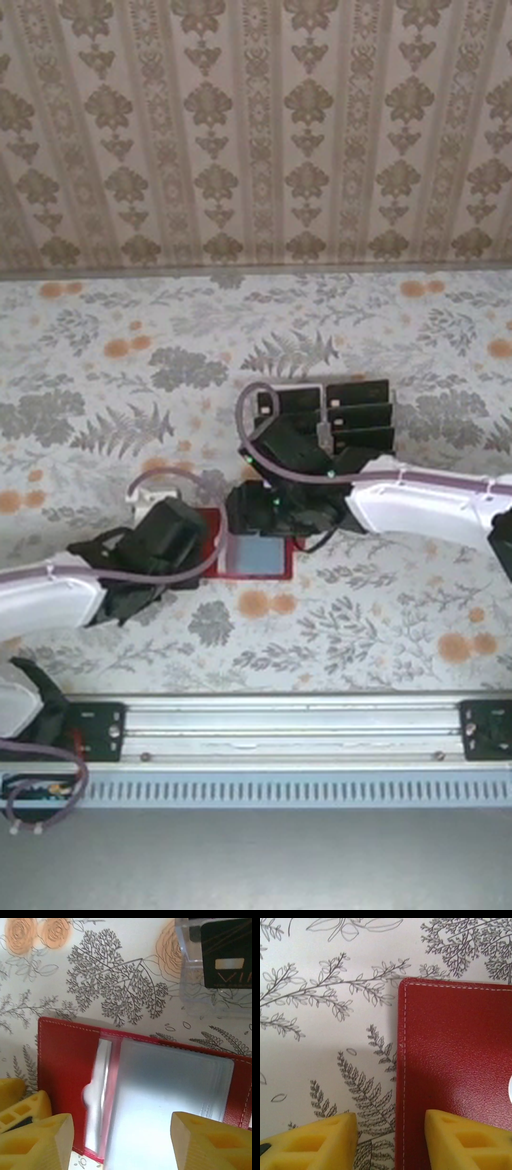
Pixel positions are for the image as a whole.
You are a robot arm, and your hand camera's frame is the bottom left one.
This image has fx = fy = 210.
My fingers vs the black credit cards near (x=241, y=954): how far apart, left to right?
For the black credit cards near (x=241, y=954): 4.8 cm right.

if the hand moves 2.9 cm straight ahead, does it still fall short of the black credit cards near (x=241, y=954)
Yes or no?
No.

